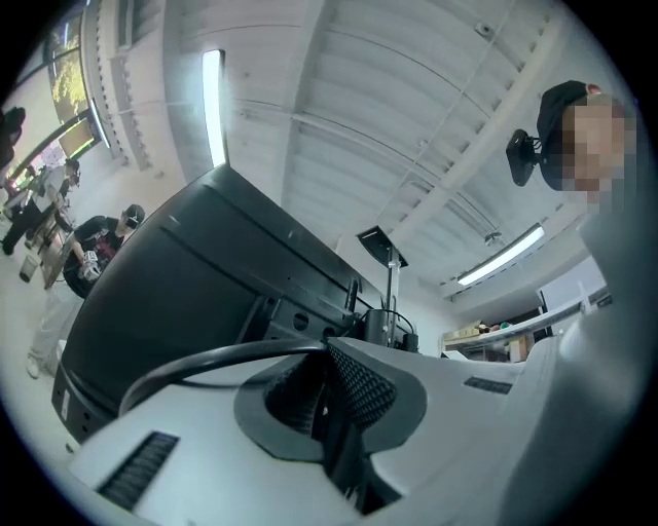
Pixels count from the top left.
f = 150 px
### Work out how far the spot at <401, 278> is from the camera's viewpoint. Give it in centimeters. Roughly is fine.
227

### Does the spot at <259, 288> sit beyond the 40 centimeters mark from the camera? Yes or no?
No.

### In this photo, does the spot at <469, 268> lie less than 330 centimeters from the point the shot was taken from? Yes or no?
Yes.

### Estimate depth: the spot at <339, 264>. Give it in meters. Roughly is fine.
0.52

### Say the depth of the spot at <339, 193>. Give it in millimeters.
1729

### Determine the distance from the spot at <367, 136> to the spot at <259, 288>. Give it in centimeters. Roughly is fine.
152

